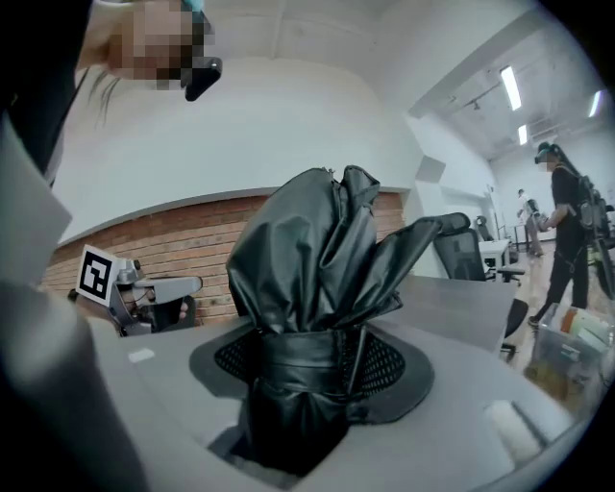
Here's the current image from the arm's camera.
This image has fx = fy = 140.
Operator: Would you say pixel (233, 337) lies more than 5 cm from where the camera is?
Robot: yes
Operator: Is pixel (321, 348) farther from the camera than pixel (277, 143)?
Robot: no
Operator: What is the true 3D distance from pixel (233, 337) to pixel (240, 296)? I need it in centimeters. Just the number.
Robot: 2.5
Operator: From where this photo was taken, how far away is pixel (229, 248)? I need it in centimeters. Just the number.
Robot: 77.8
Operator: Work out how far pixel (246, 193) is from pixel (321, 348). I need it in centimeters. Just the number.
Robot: 83.1
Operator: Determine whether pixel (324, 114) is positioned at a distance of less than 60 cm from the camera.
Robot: no
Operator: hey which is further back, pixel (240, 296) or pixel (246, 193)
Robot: pixel (246, 193)
